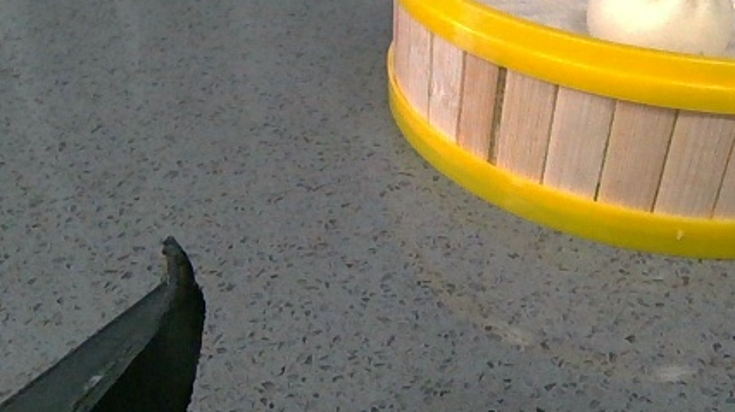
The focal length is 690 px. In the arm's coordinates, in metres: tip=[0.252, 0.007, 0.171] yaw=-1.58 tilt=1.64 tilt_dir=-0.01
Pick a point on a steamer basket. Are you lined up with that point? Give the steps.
Steamer basket: pixel (632, 152)
Where the gripper would land if it went straight down: below the image
Error right in the image: about 0.055 m
Error up in the image: about 0.105 m
Image right, in the arm's axes = (cos(yaw), sin(yaw)) = (cos(-1.58), sin(-1.58)) = (-0.009, -1.000)
Image up, in the arm's axes = (-sin(yaw), cos(yaw)) = (1.000, -0.009)
Move = error right * image right + error up * image up = 0.055 * (-0.009, -1.000) + 0.105 * (1.000, -0.009) = (0.105, -0.056) m
Target = tip + move = (0.252, 0.007) + (0.105, -0.056) = (0.357, -0.049) m
Distance to move = sqrt(0.105^2 + (-0.056)^2) = 0.119 m
Lined up (within 0.02 m)? 0.119 >= 0.02, so no
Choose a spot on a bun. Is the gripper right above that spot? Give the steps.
Bun: pixel (661, 6)
Where the gripper would land if it went straight down: below the image
Error right in the image: about 0.084 m
Error up in the image: about 0.182 m
Image right, in the arm's axes = (cos(yaw), sin(yaw)) = (cos(-1.58), sin(-1.58)) = (-0.009, -1.000)
Image up, in the arm's axes = (-sin(yaw), cos(yaw)) = (1.000, -0.009)
Move = error right * image right + error up * image up = 0.084 * (-0.009, -1.000) + 0.182 * (1.000, -0.009) = (0.181, -0.086) m
Target = tip + move = (0.252, 0.007) + (0.181, -0.086) = (0.433, -0.079) m
Distance to move = sqrt(0.181^2 + (-0.086)^2) = 0.200 m
Lined up (within 0.02 m)? 0.200 >= 0.02, so no
